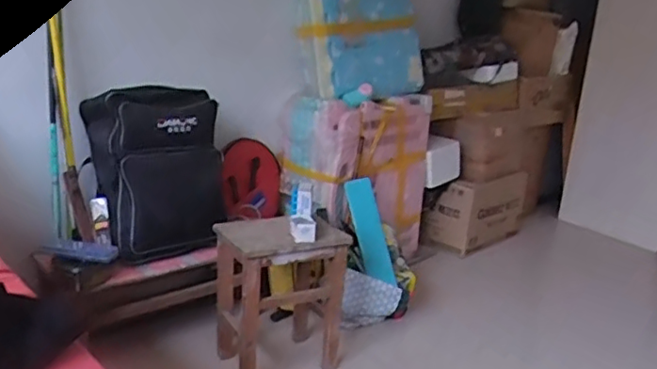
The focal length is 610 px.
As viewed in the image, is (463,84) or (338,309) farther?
(463,84)

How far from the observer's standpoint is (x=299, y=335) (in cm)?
201.0

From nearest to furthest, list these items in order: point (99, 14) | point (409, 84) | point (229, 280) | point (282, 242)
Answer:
point (282, 242)
point (229, 280)
point (99, 14)
point (409, 84)

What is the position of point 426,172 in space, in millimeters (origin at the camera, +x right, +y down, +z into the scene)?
(454, -54, 2795)

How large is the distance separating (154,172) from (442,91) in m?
1.371

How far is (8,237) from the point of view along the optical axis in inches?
71.29

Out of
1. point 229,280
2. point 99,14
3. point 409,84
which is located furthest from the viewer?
point 409,84

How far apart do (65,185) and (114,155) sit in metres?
0.167

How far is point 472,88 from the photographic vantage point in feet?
9.071

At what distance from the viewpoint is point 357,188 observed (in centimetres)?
227.8

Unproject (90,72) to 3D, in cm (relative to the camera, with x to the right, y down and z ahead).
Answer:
(-89.6, -42.0, 228.3)

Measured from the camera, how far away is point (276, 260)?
67.10 inches

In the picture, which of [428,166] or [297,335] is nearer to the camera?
[297,335]

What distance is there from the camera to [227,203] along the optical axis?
6.848 feet

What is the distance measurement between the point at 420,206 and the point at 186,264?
1336 mm

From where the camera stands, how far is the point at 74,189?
5.955 ft

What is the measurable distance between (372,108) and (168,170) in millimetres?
849

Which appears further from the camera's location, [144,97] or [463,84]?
[463,84]

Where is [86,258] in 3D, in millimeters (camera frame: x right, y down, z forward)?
(-702, 214, 1753)

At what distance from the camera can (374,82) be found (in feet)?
8.215

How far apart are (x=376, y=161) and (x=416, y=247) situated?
0.633 m

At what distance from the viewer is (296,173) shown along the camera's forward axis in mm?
2396

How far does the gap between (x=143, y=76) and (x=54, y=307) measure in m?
1.014
